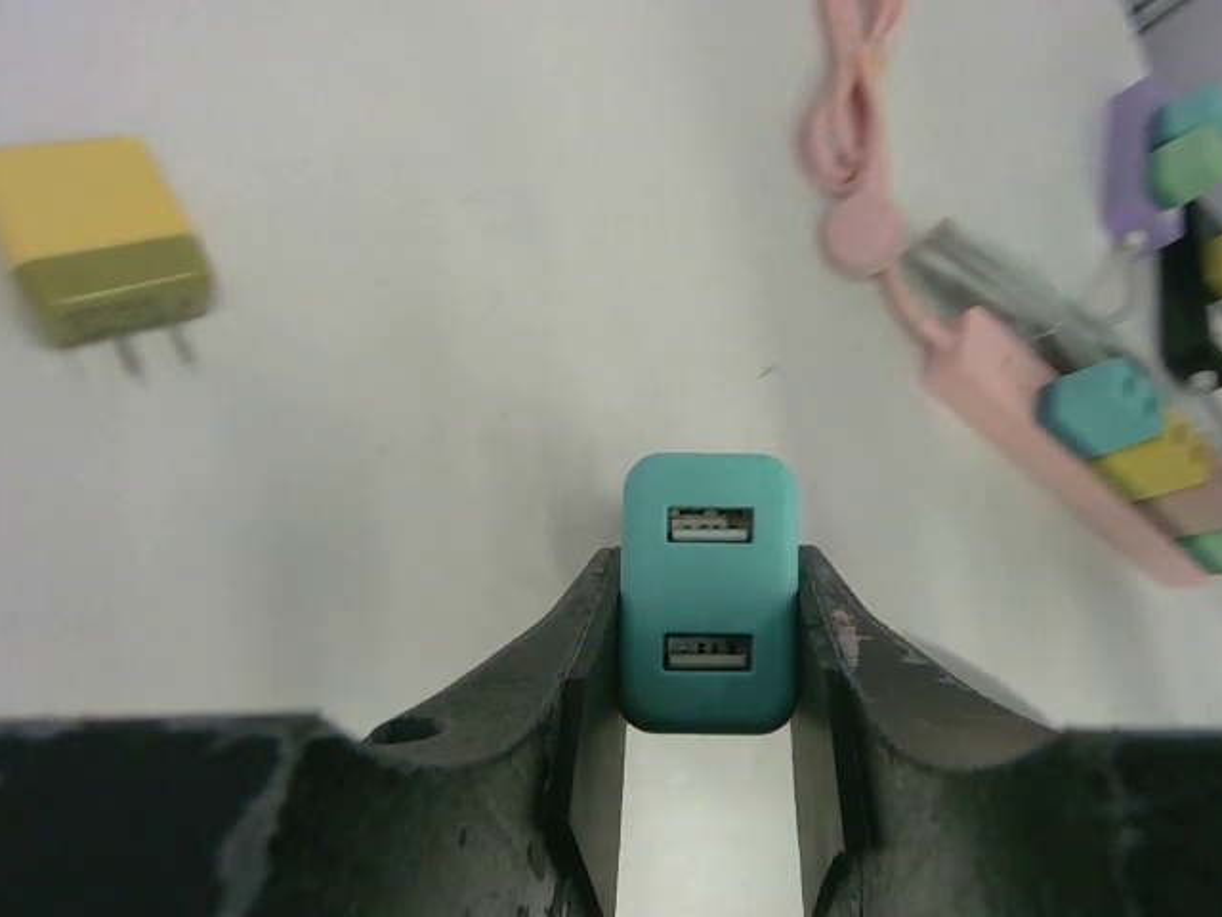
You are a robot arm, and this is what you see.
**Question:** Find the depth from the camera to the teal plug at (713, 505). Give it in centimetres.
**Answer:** around 11.6 centimetres

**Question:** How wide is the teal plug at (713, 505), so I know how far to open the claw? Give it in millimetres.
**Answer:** around 24 millimetres

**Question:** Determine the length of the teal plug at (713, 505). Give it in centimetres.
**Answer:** around 3.8 centimetres

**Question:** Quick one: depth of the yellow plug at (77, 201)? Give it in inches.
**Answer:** around 8.1 inches

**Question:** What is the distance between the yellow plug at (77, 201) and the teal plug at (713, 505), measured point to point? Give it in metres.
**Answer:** around 0.196 metres

